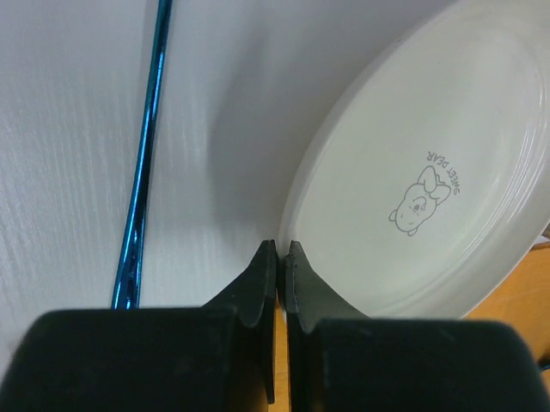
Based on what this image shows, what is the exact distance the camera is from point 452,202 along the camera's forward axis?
0.191 metres

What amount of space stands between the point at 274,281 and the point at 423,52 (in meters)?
0.116

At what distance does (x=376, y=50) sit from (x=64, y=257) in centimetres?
15.6

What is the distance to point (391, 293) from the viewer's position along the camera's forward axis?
0.209m

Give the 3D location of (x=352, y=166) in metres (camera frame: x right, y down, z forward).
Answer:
(0.033, -0.018, 0.153)

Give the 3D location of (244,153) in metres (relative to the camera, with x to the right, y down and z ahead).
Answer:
(-0.015, -0.023, 0.143)

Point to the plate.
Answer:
(430,172)

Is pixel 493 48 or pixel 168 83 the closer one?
pixel 168 83

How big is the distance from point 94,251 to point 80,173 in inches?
1.32

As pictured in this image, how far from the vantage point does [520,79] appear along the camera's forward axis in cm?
16.7

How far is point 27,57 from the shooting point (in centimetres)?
10.3

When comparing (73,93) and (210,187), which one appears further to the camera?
(210,187)

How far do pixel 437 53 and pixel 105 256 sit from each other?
16.5 centimetres

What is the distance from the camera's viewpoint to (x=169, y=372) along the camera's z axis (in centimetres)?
3.0

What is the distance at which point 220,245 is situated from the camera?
157 mm

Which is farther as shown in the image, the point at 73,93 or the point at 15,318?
the point at 15,318

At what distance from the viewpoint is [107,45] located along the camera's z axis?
0.359 feet

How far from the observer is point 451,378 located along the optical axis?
1.15 inches
